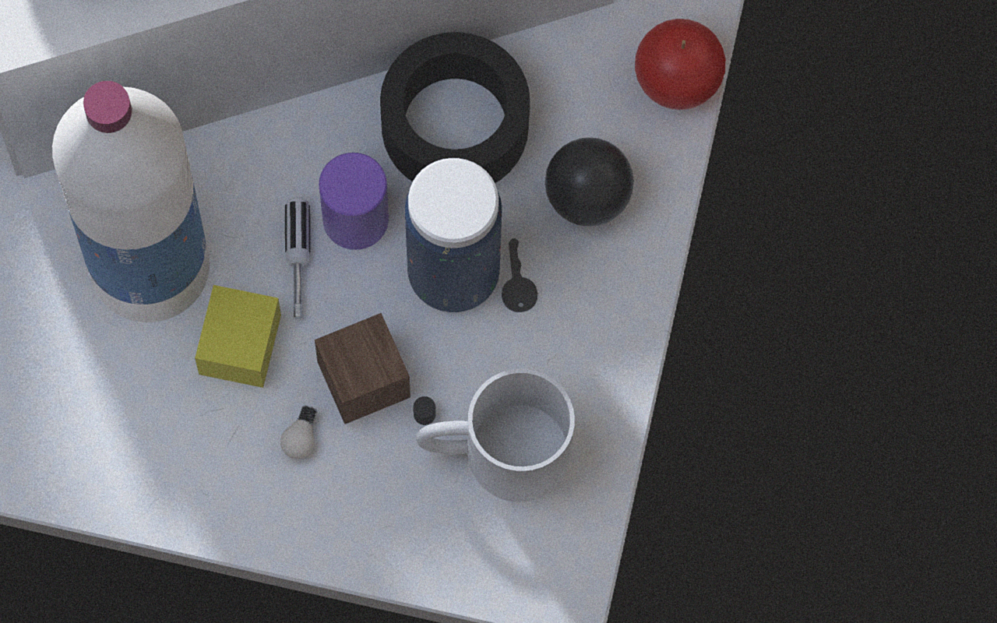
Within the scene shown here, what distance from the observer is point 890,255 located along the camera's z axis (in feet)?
10.258

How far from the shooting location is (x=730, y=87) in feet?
10.439

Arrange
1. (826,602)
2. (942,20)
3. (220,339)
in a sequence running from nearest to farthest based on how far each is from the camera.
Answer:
1. (220,339)
2. (826,602)
3. (942,20)

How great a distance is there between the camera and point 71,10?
223.5 cm

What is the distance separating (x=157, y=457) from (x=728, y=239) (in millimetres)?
942

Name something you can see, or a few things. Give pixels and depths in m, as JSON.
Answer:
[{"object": "bulb", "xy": [300, 434], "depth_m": 2.313}, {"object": "mug", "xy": [512, 435], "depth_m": 2.336}]

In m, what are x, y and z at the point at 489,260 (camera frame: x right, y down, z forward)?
(-0.006, -0.036, 2.293)

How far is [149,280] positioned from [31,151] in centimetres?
15.4

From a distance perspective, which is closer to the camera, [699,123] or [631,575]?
[699,123]

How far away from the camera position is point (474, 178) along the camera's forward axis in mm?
2245

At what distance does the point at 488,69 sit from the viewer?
94.11 inches

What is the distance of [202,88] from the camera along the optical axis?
7.717 feet

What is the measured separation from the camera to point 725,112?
3.173 meters

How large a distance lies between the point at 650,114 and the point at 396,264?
0.734ft

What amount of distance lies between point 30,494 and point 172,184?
297mm

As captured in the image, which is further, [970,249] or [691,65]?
[970,249]

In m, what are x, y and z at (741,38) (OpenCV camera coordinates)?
(0.240, -0.270, 3.199)

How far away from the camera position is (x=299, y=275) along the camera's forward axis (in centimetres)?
236.5
